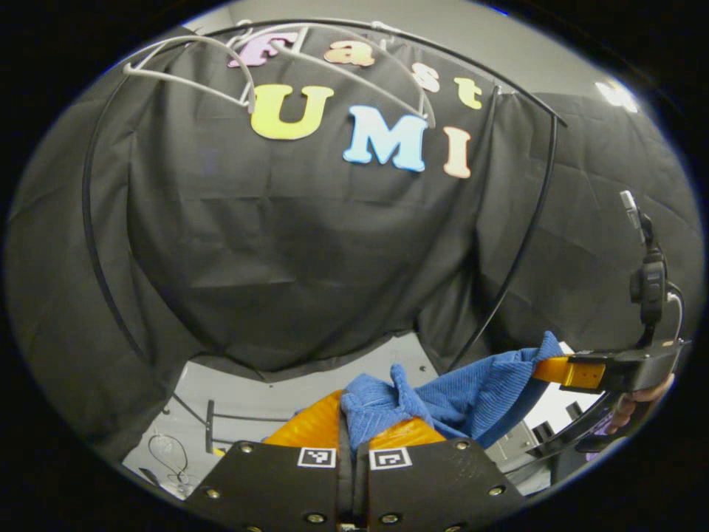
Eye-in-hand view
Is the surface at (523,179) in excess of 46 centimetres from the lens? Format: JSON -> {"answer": true}
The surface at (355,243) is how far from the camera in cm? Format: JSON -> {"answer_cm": 82.7}
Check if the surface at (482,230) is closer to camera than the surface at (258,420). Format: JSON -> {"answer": false}
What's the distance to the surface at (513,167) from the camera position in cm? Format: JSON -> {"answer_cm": 79.9}
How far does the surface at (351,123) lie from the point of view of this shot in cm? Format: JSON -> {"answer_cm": 67.5}
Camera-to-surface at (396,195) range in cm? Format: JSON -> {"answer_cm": 80.8}
